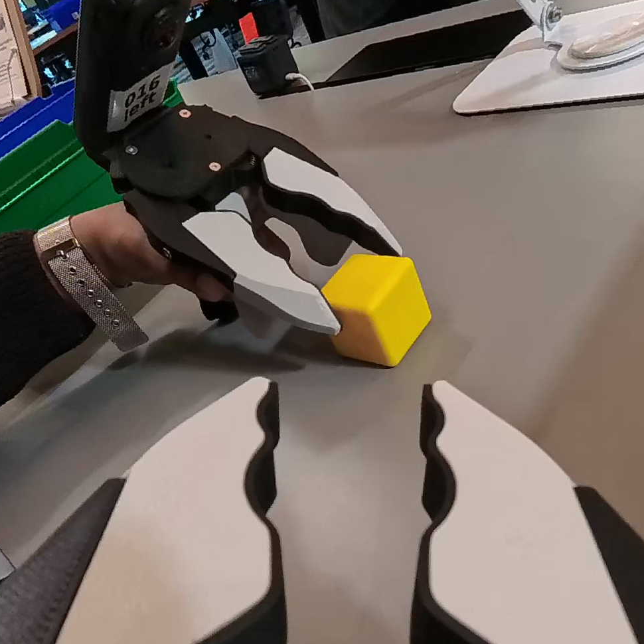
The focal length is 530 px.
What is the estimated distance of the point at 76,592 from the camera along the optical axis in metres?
0.07

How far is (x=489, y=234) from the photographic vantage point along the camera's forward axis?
1.113 ft

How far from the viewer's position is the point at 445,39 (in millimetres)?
667

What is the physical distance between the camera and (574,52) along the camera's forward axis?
461mm

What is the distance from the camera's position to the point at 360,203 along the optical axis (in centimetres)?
30.8

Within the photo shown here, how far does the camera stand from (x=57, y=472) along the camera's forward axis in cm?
33.8

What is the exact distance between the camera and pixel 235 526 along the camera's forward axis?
81 mm

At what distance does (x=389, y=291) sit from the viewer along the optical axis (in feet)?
0.88

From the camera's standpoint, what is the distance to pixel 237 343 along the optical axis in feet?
1.20
